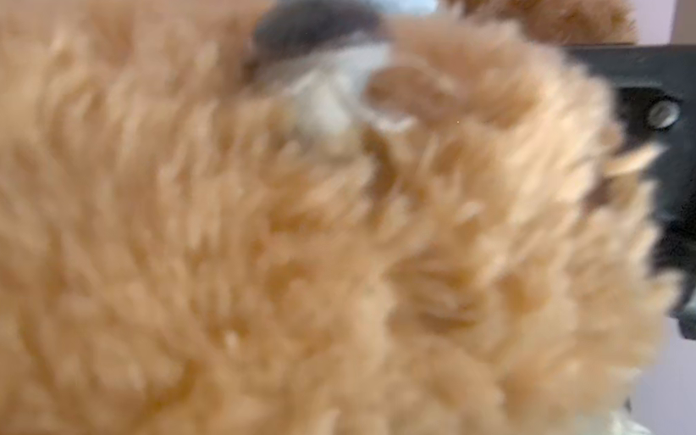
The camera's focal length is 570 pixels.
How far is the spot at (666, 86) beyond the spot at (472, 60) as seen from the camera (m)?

0.094 metres

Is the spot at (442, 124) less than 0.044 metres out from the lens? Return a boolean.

False

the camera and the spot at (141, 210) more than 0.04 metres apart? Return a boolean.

True

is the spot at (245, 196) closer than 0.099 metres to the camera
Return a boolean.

True

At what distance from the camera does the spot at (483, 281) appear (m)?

0.069 metres

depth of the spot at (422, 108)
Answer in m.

0.065 metres

